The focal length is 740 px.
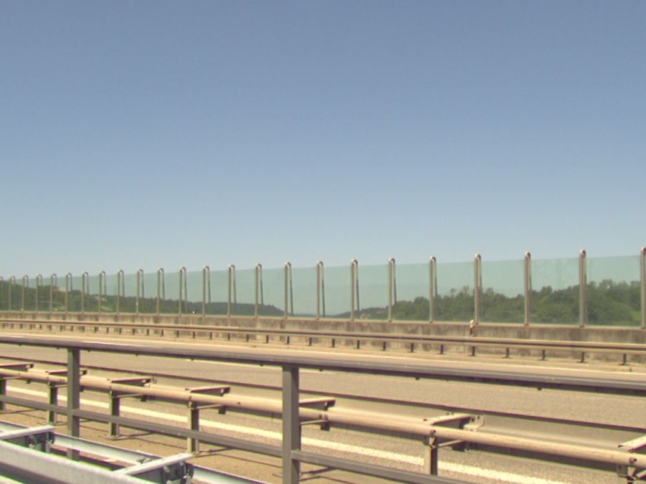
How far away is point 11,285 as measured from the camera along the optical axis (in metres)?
52.4

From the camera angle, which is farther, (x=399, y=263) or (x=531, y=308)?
(x=399, y=263)

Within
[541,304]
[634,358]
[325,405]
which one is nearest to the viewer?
[325,405]

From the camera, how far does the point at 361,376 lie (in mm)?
17936

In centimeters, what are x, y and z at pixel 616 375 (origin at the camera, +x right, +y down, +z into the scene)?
(799, 356, 1977)

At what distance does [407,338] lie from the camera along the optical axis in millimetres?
27027

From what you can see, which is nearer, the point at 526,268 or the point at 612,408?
the point at 612,408

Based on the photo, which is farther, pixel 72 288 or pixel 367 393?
pixel 72 288

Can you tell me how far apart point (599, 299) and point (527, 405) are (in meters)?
13.1

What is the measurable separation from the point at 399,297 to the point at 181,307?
1398 cm

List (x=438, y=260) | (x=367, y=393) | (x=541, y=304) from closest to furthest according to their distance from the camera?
(x=367, y=393) → (x=541, y=304) → (x=438, y=260)

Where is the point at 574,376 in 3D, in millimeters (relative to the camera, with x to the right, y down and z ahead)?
(6750, 3507, 19432)

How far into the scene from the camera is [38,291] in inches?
1950

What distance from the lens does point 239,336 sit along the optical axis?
110ft

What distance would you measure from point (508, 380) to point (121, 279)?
98.0 ft

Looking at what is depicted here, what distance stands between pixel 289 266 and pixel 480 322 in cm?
1013

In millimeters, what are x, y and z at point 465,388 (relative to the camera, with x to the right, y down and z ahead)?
(3006, 2993, 15294)

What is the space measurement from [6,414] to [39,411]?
0.72 metres

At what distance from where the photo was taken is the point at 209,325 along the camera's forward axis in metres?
36.8

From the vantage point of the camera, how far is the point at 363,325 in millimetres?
30117

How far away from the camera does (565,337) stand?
2419 centimetres

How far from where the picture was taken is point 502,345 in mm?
24556

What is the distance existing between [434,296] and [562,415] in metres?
17.0
